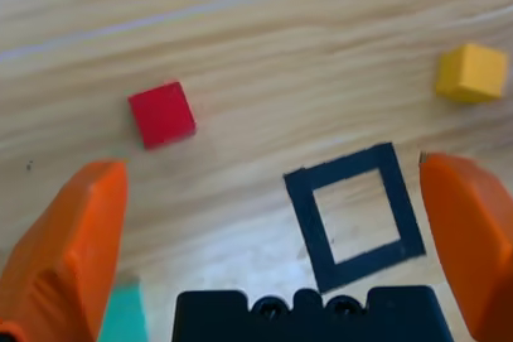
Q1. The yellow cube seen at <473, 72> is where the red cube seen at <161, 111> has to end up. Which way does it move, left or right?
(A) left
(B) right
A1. B

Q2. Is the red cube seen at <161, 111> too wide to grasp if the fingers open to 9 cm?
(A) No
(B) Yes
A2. A

